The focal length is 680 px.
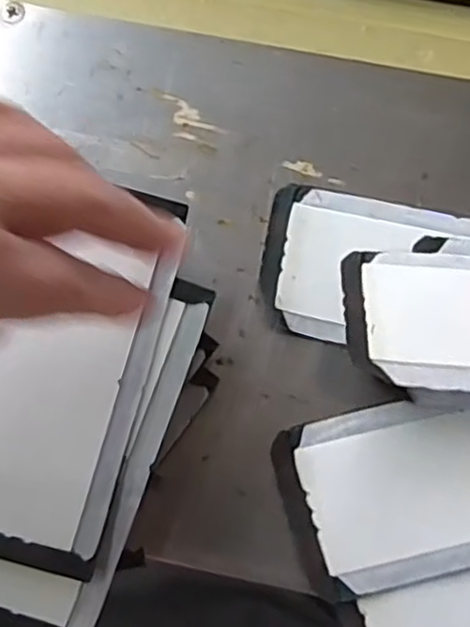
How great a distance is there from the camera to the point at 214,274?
30.6 cm

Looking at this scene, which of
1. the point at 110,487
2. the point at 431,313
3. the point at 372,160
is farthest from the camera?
the point at 372,160

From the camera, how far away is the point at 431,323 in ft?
0.94

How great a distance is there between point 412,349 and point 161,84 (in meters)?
0.17

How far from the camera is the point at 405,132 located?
0.33 metres

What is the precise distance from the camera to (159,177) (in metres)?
0.31

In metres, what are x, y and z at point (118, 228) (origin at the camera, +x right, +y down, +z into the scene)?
(-0.032, -0.023, 0.187)

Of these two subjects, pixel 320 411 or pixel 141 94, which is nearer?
pixel 320 411

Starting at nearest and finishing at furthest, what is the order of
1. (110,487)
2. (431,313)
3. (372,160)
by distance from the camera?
(110,487) → (431,313) → (372,160)

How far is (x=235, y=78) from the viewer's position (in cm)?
33.2

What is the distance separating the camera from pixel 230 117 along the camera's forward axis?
326 millimetres

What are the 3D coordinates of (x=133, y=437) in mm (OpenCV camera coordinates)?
(-39, 48, 260)

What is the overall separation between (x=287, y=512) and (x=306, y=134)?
0.566 feet

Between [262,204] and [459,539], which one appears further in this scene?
[262,204]

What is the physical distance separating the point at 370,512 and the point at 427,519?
0.02m

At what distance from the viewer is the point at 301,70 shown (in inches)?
13.20

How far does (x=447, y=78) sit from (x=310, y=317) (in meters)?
0.14

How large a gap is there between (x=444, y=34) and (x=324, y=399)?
18.7cm

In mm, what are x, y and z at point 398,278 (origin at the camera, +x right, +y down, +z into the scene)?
(69, -15, 302)

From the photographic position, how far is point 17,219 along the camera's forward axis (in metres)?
0.16

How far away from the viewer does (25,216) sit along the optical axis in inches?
6.32

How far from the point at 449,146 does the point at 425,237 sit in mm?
48

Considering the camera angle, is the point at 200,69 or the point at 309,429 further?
the point at 200,69
